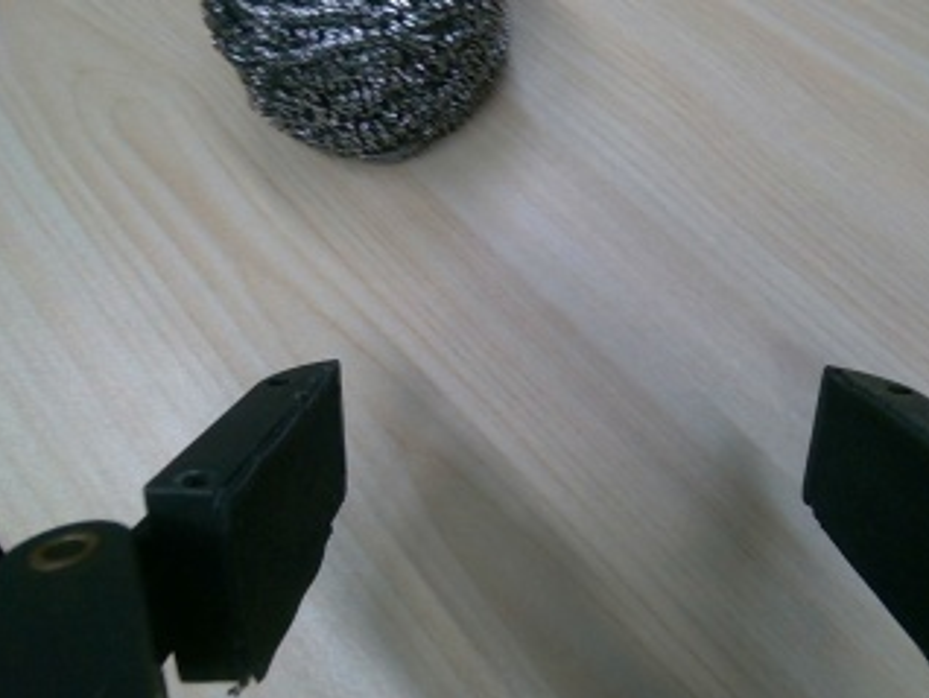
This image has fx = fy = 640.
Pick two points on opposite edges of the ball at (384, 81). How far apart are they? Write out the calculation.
Real size ≈ 5.0 cm
Edge pixels: (243, 81), (495, 81)
Size in pixels = 495 − 243 = 252 px
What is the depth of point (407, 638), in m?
0.112
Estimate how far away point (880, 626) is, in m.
0.108
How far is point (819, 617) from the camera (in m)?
0.109
